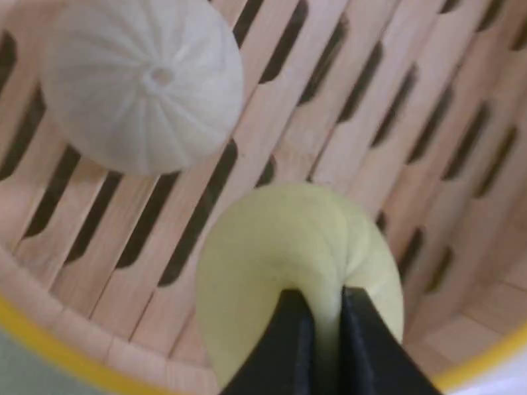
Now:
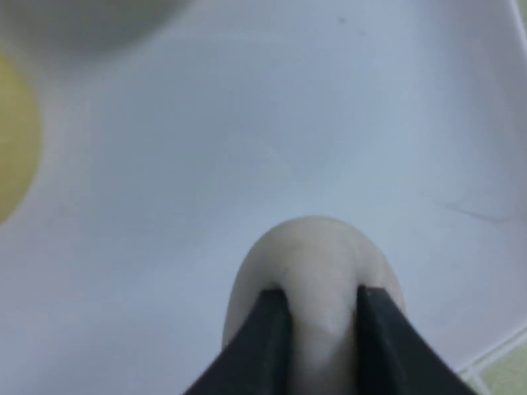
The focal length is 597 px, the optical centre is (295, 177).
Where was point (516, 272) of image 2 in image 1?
out of view
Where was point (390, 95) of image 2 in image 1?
out of view
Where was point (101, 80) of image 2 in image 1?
out of view
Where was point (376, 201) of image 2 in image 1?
out of view
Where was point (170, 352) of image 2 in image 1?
out of view
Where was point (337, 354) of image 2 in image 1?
moved
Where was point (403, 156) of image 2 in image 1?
out of view
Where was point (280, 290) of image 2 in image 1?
on the gripper
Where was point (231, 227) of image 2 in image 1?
out of view
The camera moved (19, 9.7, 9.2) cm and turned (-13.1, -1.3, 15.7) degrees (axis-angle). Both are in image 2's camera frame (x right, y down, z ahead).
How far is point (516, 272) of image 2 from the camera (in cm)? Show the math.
In image 1: out of view, so can't triangulate
Depth by eye ≈ 20.0 cm
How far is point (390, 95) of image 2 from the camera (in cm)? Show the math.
In image 1: out of view, so can't triangulate
Depth by eye ≈ 19.3 cm
